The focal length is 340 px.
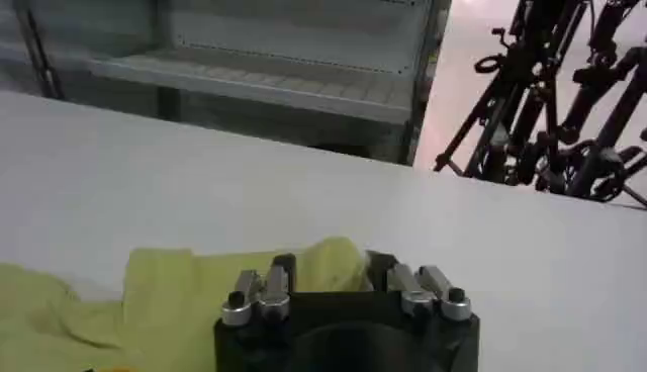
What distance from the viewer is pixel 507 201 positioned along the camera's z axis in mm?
328

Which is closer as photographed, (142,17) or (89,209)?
(89,209)

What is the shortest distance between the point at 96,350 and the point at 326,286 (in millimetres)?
122

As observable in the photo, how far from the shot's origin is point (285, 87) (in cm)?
85.1

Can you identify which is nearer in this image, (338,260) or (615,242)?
(338,260)

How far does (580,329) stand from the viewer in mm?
199

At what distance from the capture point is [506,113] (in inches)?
33.30

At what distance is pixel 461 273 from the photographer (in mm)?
233

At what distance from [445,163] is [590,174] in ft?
1.371

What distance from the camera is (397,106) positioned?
784 mm

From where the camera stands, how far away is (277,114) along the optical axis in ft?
3.956

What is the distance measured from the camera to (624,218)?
1.047 feet

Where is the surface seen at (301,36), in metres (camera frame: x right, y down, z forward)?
(-0.085, -0.513, 1.102)

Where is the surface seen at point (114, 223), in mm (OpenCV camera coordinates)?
(-158, 23, 247)

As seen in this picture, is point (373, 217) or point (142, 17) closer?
point (373, 217)

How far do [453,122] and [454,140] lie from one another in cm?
7.3

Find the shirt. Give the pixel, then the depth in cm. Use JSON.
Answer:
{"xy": [172, 294], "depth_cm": 19.6}

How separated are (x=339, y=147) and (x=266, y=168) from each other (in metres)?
0.868
